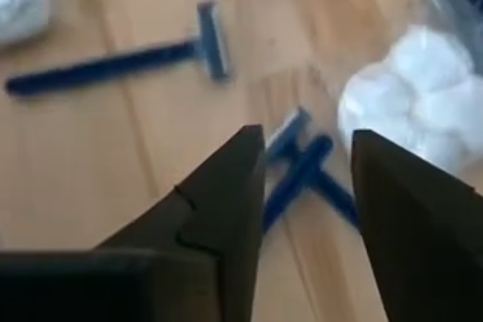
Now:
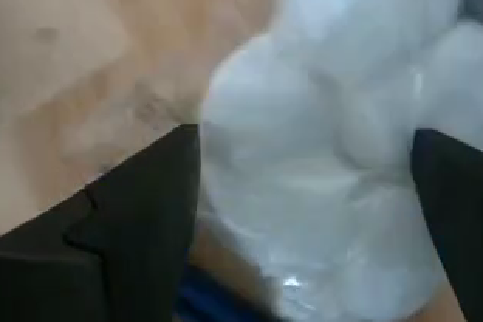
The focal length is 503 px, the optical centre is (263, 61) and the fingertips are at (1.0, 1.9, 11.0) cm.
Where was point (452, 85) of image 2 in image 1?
[466, 102]
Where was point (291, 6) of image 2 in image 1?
[394, 54]
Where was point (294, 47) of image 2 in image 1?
[393, 71]
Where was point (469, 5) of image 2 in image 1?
[479, 69]
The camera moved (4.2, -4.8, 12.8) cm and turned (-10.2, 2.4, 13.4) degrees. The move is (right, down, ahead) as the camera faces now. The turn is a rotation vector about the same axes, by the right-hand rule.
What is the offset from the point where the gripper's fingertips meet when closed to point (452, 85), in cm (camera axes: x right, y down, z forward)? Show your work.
Same point in image 1: (466, 102)
Lens distortion: small
Corrected for the turn = (466, 102) rotated by (10.2, -2.4, -13.4) degrees = (437, -32)
Shift in y = -32 - 85 = -117 px
Pixels from centre = -32 - 61 = -93 px
Depth = (focal length * move down - pixels from centre * move ahead) / shift = (503 * (-4.8) - (-93) * 12.8) / (-117) = (-2414.4 - (-1190.4)) / (-117) = -1224 / (-117) = 10.5 cm
Right of the camera = (x - centre x) * depth / focal length = (452 - 263) * 10.5 / 503 = 3.9 cm
Down from the camera = (y - centre y) * depth / focal length = (85 - 61) * 10.5 / 503 = 0.5 cm
From the fingertips = (right, down, depth) - fingertips = (3.9, 0.5, 10.5) - (1.0, 1.9, 11.0) = (2.9, -1.4, -0.5) cm
Would closing now pinch that exact spot? maybe
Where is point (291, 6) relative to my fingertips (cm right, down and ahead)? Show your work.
Same point in image 1: (394, 54)
Lens distortion: small
Corrected for the turn = (394, 54) rotated by (10.2, -2.4, -13.4) degrees = (359, -64)
Shift in y = -64 - 6 = -70 px
Pixels from centre = -64 - 61 = -125 px
Depth = (focal length * move down - pixels from centre * move ahead) / shift = (503 * (-4.8) - (-125) * 12.8) / (-70) = (-2414.4 - (-1600)) / (-70) = -814.4 / (-70) = 11.6 cm
Right of the camera = (x - centre x) * depth / focal length = (291 - 263) * 11.6 / 503 = 0.6 cm
Down from the camera = (y - centre y) * depth / focal length = (6 - 61) * 11.6 / 503 = -1.3 cm
From the fingertips = (right, down, depth) - fingertips = (0.6, -1.3, 11.6) - (1.0, 1.9, 11.0) = (-0.4, -3.2, 0.6) cm
Would closing now pinch that exact spot? no
